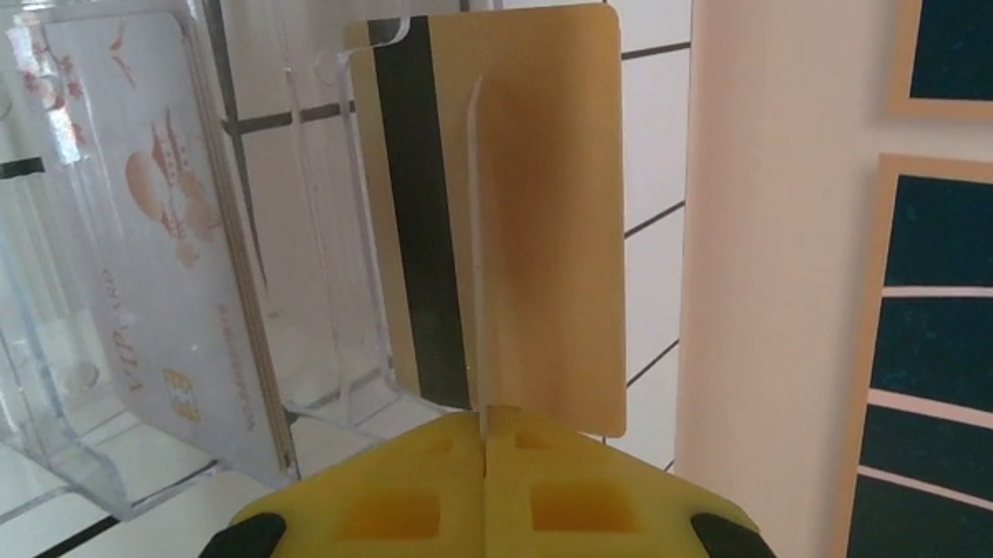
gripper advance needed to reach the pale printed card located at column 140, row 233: 3.8 cm
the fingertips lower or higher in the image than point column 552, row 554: higher
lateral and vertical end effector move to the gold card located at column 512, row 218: 0.6 cm to the right; 1.5 cm up
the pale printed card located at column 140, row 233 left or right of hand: left
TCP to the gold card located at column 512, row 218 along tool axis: 4.2 cm
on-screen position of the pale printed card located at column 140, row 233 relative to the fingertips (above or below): above
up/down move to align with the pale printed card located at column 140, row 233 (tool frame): 1.4 cm up
